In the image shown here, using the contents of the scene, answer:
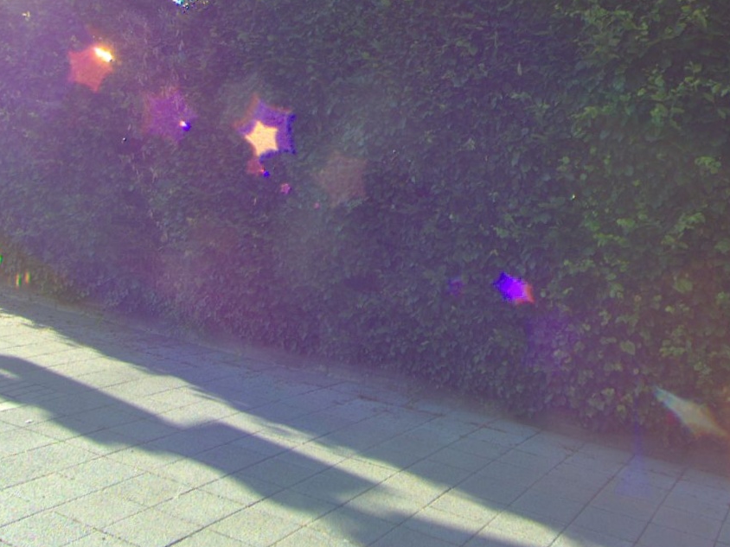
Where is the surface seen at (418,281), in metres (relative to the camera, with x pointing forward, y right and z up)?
(5.92, 0.37, -0.05)

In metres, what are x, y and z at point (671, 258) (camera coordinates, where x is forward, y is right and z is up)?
(5.06, 1.80, 0.09)

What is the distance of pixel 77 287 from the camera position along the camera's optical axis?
7.63m

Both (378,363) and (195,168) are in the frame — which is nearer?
(378,363)

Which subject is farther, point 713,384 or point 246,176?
point 246,176

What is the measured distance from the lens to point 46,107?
7.31 m

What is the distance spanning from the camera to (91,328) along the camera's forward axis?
7203 mm

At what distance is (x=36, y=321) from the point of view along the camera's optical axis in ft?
23.9

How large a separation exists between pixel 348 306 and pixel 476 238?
1158 millimetres

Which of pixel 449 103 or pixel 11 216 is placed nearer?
pixel 449 103

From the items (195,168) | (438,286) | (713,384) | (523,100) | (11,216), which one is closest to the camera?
(713,384)

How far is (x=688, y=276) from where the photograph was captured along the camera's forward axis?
16.6ft

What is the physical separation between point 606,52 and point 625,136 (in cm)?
50

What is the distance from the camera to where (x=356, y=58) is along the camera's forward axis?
5.97 metres

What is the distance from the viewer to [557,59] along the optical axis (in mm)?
5309

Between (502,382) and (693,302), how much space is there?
1318 mm

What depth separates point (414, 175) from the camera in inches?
229

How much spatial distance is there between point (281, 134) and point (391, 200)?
39.4 inches

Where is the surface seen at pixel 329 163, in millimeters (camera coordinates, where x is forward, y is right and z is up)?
(6163, -262, 768)

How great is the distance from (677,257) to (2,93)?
5895mm

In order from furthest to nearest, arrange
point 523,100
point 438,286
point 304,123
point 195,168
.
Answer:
point 195,168
point 304,123
point 438,286
point 523,100

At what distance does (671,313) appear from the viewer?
5097 millimetres

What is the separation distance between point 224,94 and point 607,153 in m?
2.94
